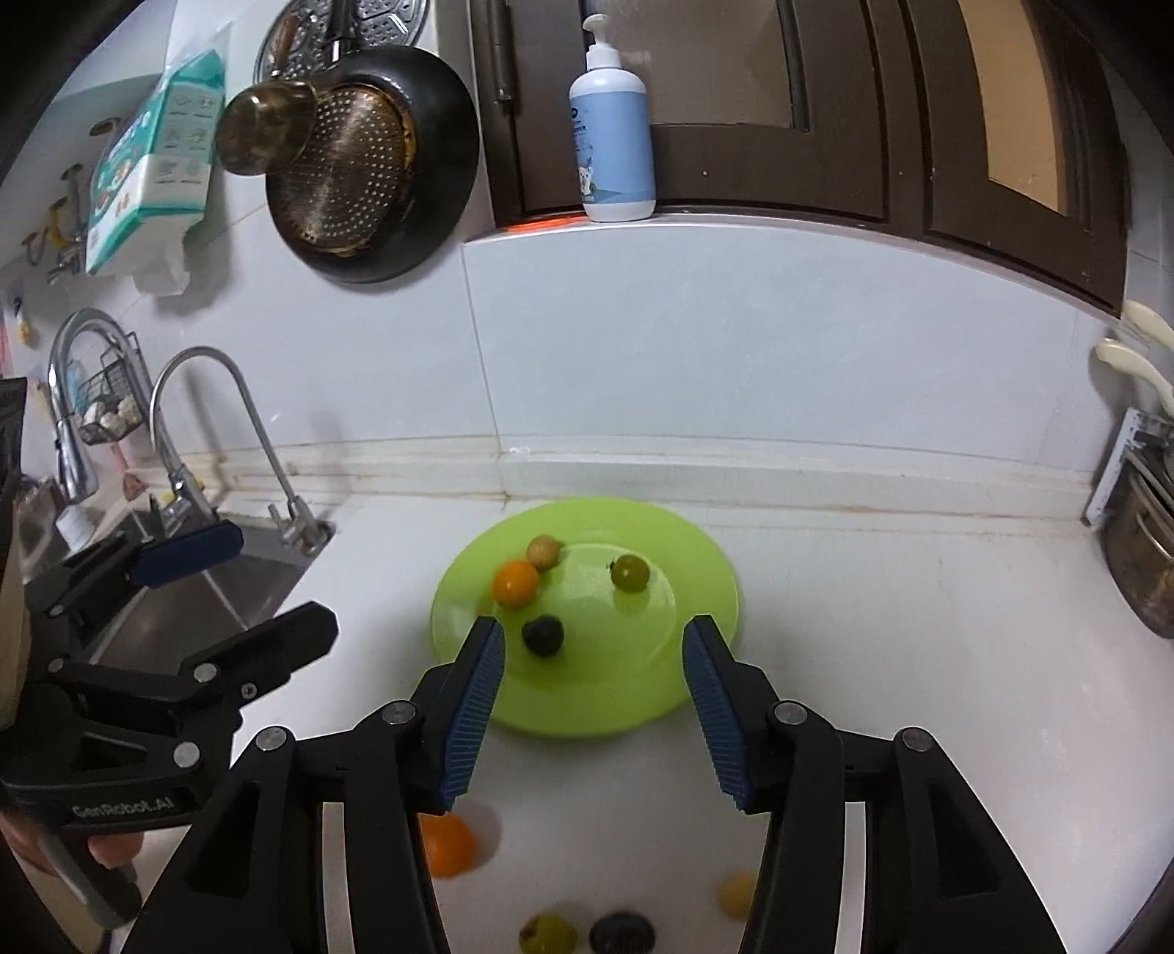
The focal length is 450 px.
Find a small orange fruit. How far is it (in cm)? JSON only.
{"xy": [515, 584], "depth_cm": 31.3}
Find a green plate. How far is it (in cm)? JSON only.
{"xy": [613, 677], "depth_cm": 27.0}
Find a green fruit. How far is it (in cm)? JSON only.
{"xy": [629, 571], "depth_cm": 31.8}
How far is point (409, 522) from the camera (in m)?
0.431
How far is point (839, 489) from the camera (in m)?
0.371
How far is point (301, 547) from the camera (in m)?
0.426
